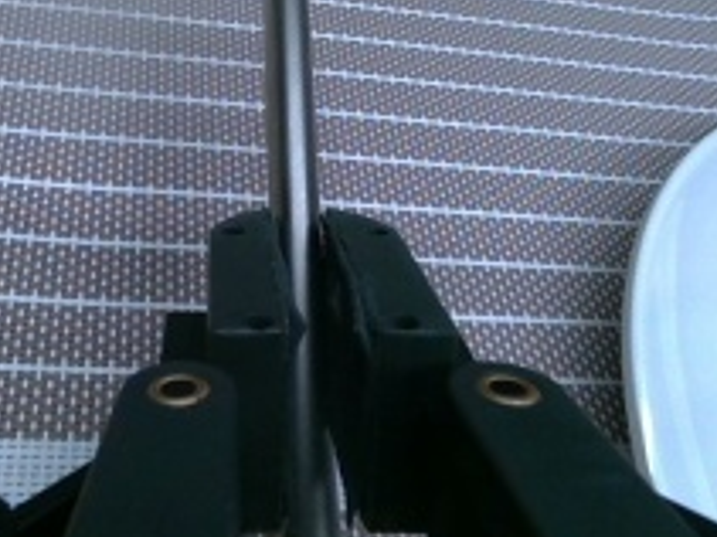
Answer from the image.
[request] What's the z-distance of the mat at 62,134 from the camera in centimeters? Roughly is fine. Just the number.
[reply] 14
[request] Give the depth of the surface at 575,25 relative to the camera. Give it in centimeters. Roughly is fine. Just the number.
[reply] 21
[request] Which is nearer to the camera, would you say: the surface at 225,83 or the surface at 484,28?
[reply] surface at 225,83
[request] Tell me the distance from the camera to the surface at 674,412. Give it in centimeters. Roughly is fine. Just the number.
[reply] 13
